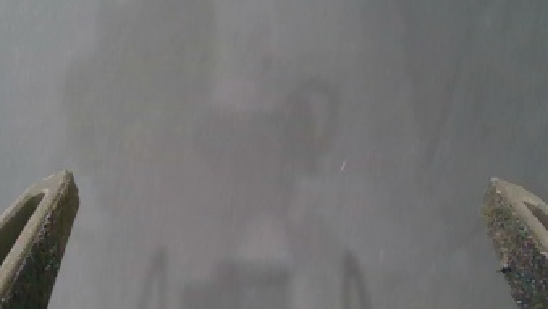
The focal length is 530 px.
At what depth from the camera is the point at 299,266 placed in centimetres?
29.1

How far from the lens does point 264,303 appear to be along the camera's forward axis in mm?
286

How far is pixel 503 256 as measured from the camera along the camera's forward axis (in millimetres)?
118

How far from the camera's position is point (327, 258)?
293 mm

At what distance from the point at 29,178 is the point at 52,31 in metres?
0.086

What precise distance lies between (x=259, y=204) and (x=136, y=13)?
131 millimetres

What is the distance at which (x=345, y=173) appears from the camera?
0.301 metres

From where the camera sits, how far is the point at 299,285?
0.949 feet

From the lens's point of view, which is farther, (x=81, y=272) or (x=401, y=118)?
(x=401, y=118)

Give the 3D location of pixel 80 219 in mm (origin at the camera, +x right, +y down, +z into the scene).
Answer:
(-109, 36, 285)

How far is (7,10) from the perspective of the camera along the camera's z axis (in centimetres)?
30.1

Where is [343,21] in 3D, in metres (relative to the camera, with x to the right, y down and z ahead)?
(0.039, -0.076, 0.315)

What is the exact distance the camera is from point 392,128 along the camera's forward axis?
0.307 m

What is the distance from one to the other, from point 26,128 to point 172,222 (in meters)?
0.099

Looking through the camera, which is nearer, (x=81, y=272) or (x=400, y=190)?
(x=81, y=272)

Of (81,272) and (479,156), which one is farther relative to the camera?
(479,156)

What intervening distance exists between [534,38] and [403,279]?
160 millimetres

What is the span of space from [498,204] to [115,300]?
0.728 feet

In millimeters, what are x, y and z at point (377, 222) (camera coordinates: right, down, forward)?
(58, 39, 298)

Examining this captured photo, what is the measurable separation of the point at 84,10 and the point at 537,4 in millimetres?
264

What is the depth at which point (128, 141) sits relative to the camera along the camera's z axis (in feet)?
0.966
